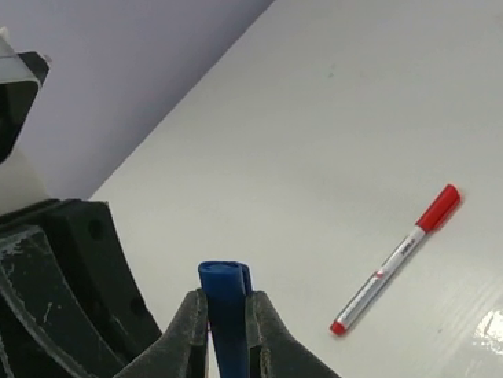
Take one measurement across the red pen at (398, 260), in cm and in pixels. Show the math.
Actual size ≈ 14.0 cm
Opposite edges: (337, 334), (458, 189)
Size in the image = √((458 - 337)² + (334 - 189)²) = 189 px
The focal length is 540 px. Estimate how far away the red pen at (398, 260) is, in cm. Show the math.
Distance = focal length · actual size / size in the image = 540 · 14.0 / 189 = 40.0 cm
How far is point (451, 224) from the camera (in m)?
0.39
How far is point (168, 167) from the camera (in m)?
0.67
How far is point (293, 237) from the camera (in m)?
0.48
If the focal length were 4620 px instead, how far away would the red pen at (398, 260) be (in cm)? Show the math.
Distance = focal length · actual size / size in the image = 4620 · 14.0 / 189 = 342.2 cm
